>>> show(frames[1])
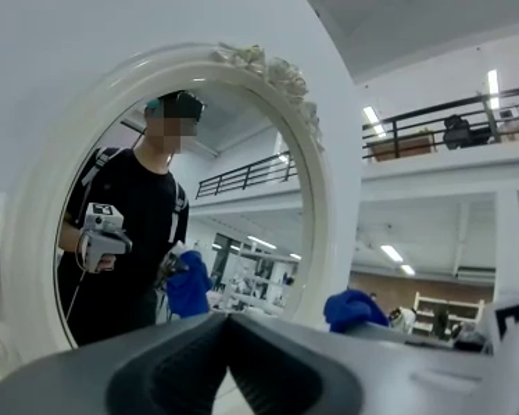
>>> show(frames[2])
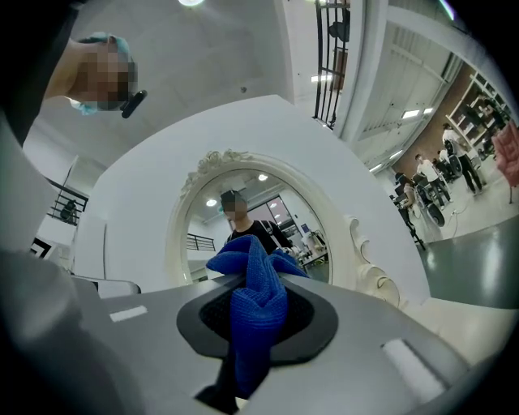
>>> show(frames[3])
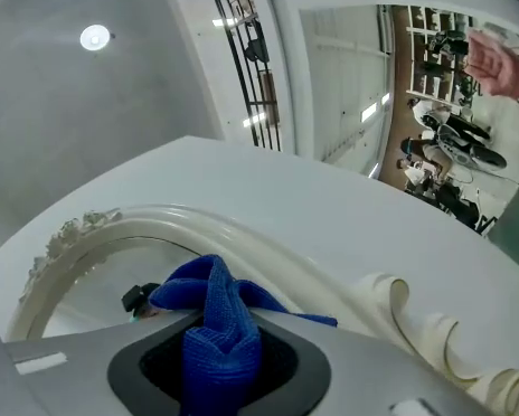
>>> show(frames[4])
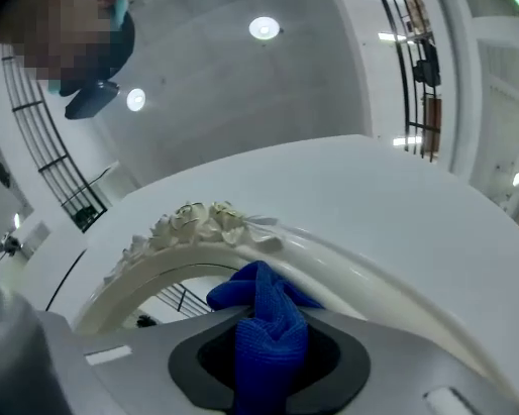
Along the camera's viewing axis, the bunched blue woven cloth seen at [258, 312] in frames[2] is 5.8 centimetres out.
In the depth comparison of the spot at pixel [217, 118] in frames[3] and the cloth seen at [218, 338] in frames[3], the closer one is the cloth seen at [218, 338] in frames[3].
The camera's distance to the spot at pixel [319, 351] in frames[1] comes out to 6.7 centimetres.
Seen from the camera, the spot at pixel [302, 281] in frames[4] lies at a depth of 8.8 centimetres.
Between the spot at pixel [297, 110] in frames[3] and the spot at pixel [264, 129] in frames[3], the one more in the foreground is the spot at pixel [297, 110] in frames[3].
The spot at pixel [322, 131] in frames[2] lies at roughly 43.9 centimetres from the camera.
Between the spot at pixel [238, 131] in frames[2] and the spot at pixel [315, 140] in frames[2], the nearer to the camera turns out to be the spot at pixel [315, 140] in frames[2].
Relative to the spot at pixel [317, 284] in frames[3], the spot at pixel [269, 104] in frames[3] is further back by 247.3 centimetres.
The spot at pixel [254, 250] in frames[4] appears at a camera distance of 12.6 centimetres.
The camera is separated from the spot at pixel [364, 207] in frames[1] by 295.2 centimetres.
